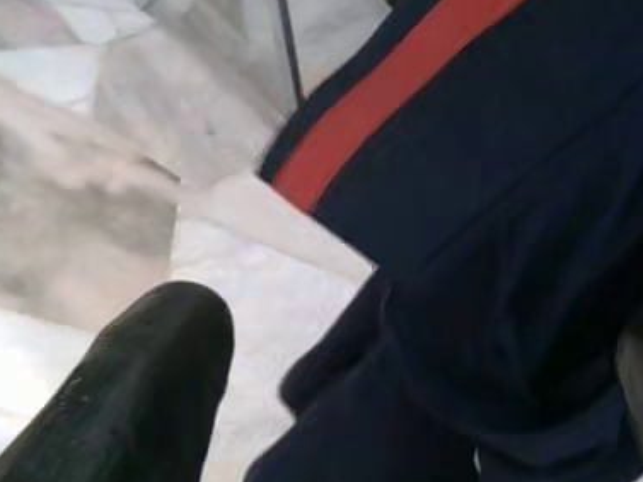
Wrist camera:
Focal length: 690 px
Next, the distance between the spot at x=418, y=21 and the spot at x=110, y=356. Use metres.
0.114 metres.
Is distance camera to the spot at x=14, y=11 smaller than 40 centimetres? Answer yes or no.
No.
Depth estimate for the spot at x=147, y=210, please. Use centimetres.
92.6 centimetres.
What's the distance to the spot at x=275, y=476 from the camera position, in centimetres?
33.2 centimetres.
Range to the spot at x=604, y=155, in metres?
0.147 metres.
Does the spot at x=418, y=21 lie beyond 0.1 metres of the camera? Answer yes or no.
Yes.
